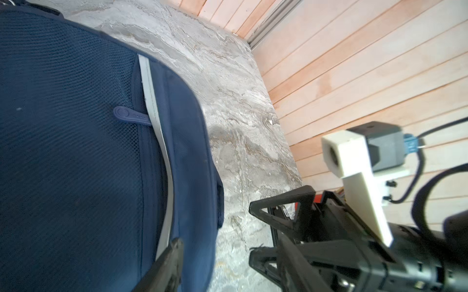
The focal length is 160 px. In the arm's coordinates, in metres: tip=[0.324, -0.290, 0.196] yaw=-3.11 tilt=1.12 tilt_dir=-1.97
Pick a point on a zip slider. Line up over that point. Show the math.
Zip slider: at (125, 114)
Going straight down, the gripper lands at: (171, 245)
Error right in the image ≈ -0.062 m
Error up in the image ≈ 0.104 m
Image right, in the arm's axes = (cos(yaw), sin(yaw)) = (cos(-3.11), sin(-3.11)) = (-1.000, -0.032)
Image up, in the arm's axes = (-sin(yaw), cos(yaw)) = (0.032, -1.000)
Move = error right × image right + error up × image up = -0.062 × (-1.000, -0.032) + 0.104 × (0.032, -1.000) = (0.065, -0.102) m
Goal = tip + move = (0.324, -0.290) + (0.065, -0.102) = (0.389, -0.392) m
Length of the move = √(0.065² + (-0.102)²) = 0.121 m
Lined up before moving (within 0.02 m)? 0.121 ≥ 0.02, so no
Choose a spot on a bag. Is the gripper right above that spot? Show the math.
Bag: at (91, 193)
Going straight down, the gripper lands at: (171, 245)
Error right in the image ≈ -0.066 m
Error up in the image ≈ 0.032 m
Image right, in the arm's axes = (cos(yaw), sin(yaw)) = (cos(-3.11), sin(-3.11)) = (-1.000, -0.032)
Image up, in the arm's axes = (-sin(yaw), cos(yaw)) = (0.032, -1.000)
Move = error right × image right + error up × image up = -0.066 × (-1.000, -0.032) + 0.032 × (0.032, -1.000) = (0.067, -0.030) m
Goal = tip + move = (0.324, -0.290) + (0.067, -0.030) = (0.391, -0.320) m
Length of the move = √(0.067² + (-0.030)²) = 0.073 m
Lined up (within 0.02 m)? 0.073 ≥ 0.02, so no
